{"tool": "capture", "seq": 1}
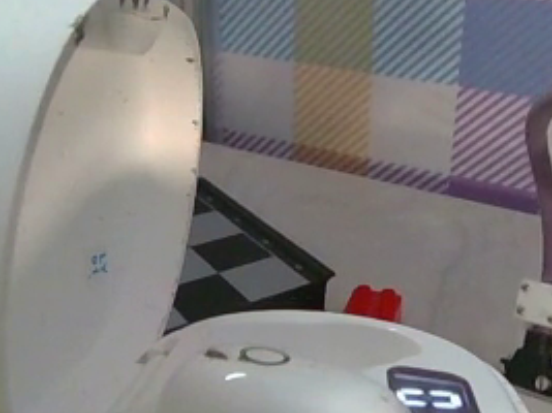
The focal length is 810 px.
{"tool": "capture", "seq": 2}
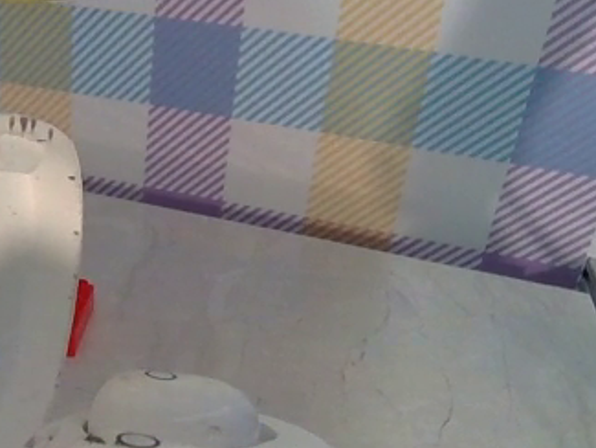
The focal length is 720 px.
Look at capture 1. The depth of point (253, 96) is 87 cm.
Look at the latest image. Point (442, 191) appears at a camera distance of 72 cm.
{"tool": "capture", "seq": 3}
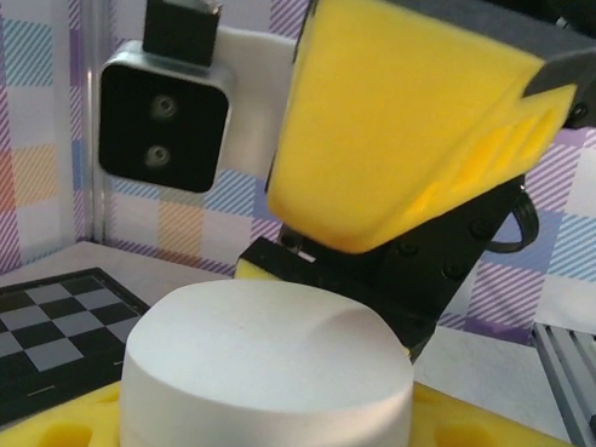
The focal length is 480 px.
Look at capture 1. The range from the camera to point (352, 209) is 68 cm.
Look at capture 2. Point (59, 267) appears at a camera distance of 9 cm.
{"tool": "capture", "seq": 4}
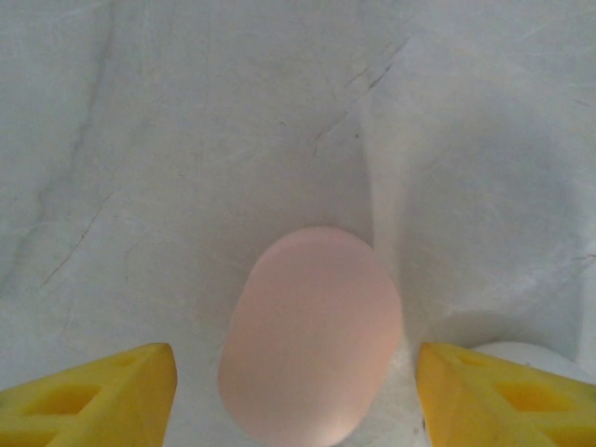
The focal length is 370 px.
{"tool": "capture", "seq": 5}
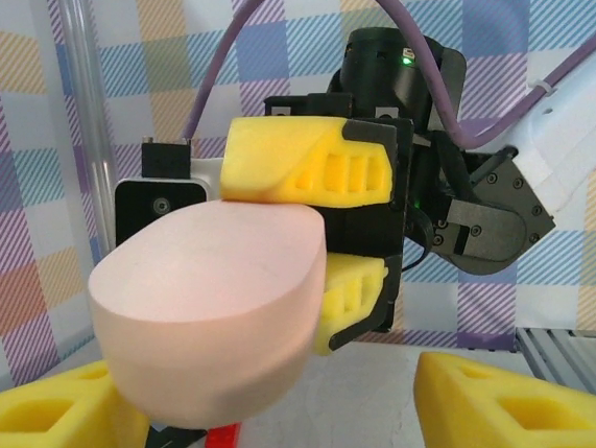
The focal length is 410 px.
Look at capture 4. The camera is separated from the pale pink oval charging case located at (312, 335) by 9 cm.
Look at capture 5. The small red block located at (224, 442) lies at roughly 44 cm from the camera.
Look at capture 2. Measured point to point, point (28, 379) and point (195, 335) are 40 cm apart.
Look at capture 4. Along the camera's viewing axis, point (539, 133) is 10 cm out.
